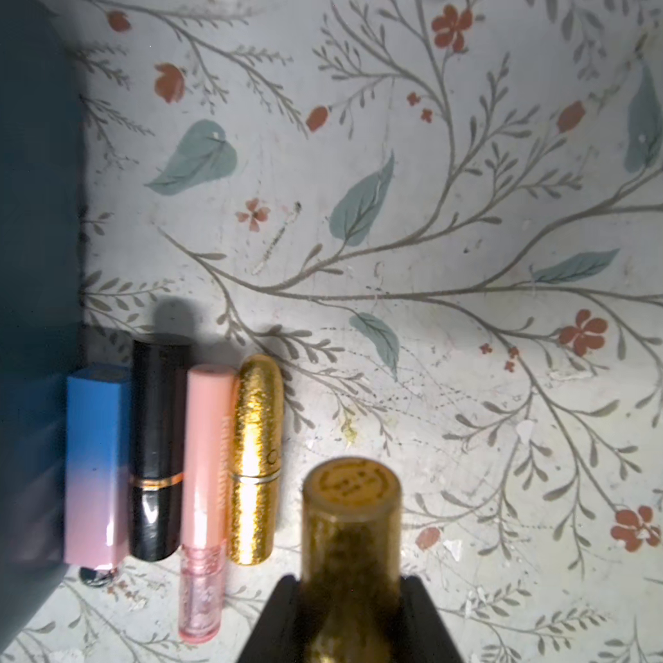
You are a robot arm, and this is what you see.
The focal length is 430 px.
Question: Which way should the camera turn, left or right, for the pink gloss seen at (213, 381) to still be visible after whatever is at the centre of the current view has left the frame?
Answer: left

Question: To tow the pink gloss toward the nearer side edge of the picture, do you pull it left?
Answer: yes

